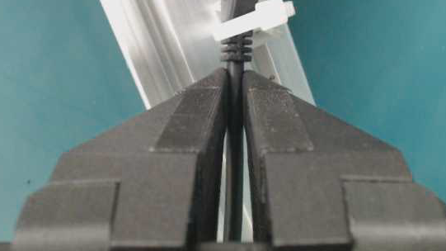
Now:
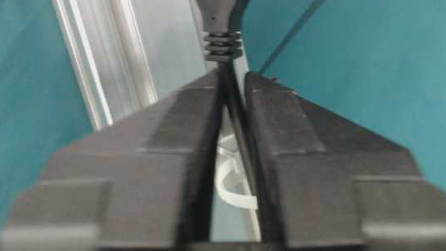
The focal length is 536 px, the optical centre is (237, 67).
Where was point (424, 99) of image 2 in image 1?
out of view
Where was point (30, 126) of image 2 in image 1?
[33, 5]
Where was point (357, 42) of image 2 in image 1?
out of view
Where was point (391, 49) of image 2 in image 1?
out of view
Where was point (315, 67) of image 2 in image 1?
out of view
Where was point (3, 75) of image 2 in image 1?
out of view
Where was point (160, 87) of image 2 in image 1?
out of view
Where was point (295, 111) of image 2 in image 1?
on the gripper
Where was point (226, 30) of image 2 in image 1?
moved
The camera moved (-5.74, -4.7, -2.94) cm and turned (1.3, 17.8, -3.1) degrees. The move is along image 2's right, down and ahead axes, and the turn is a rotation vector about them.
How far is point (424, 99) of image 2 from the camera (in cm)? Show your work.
In image 1: out of view, so can't triangulate
Depth by eye ≈ 31.7 cm
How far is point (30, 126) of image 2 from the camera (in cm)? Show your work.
In image 1: (33, 5)
Lens distortion: small
With the camera's turn undone = (33, 5) rotated by (-1.3, -17.8, 3.1) degrees = (-186, -12)
Shift in x = -186 - 30 = -216 px
Pixels from centre = -186 - 237 = -423 px
Depth = (focal length × move right - pixels from centre × move ahead) / shift = (536 × (-5.74) - (-423) × (-2.94)) / (-216) = (-3076.64 - 1243.62) / (-216) = -4320.26 / (-216) = 20.0 cm
